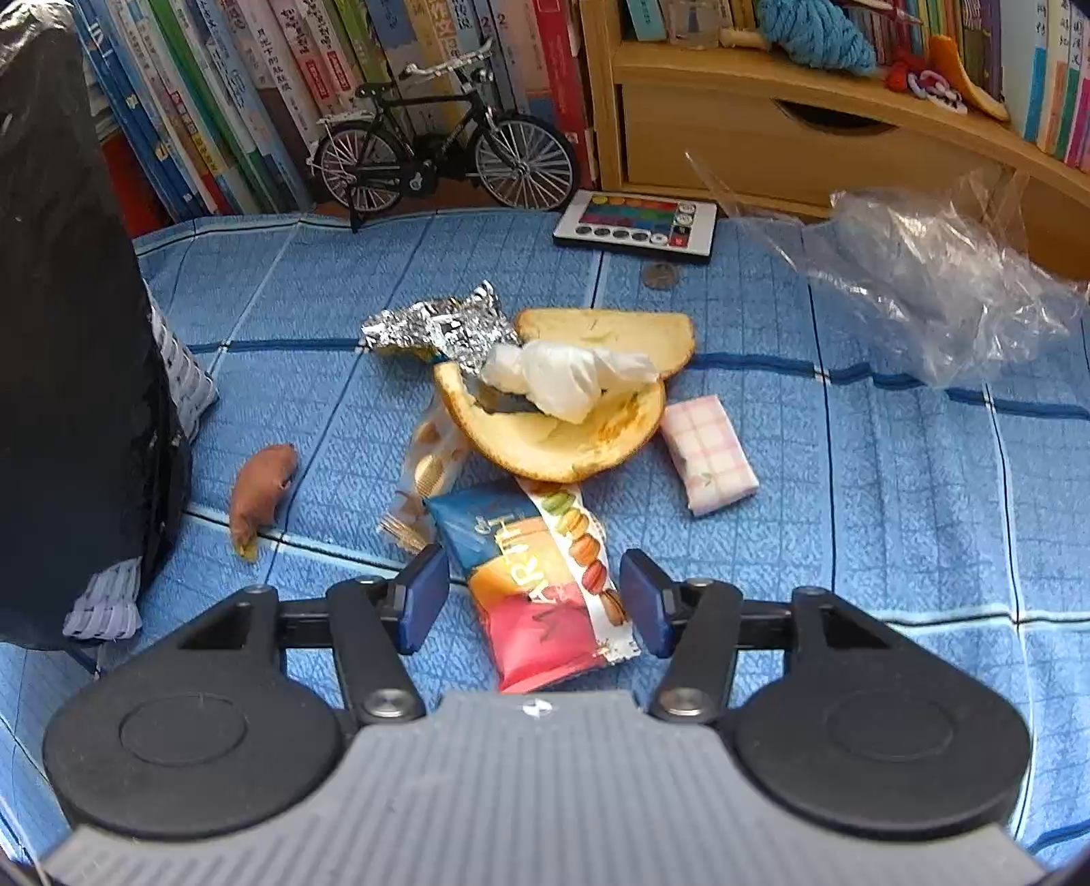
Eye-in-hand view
Q: Which way across the photo must the brown shrivelled scrap be dragged so that it reaches the blue checked cloth at [886, 518]? Select right or left.
(A) left
(B) right
A: B
Q: In camera terms, the target is the crumpled white tissue at [566, 379]: what left/right, up/down and forward/back move should the brown shrivelled scrap at [263, 481] make to get there?
(A) 130 mm to the left, then 40 mm up, then 17 mm back
(B) 130 mm to the left, then 40 mm down, then 17 mm back
(C) 130 mm to the right, then 40 mm down, then 17 mm back
(D) 130 mm to the right, then 40 mm up, then 17 mm back
A: D
Q: In this wrist-camera shot, is the blue checked cloth at [886, 518] to the right or the left of the curved orange fruit peel?
(A) left
(B) right
A: B
Q: To reach the brown shrivelled scrap, which way would the small pink checked packet need to slide across the image, right or left?
(A) right
(B) left
A: B
Q: I need the image direction: is the blue checked cloth at [886, 518] up or down from the crumpled white tissue in this shot?
(A) down
(B) up
A: A
Q: Is the crumpled white tissue over 45 mm wide?
(A) Yes
(B) No
A: B
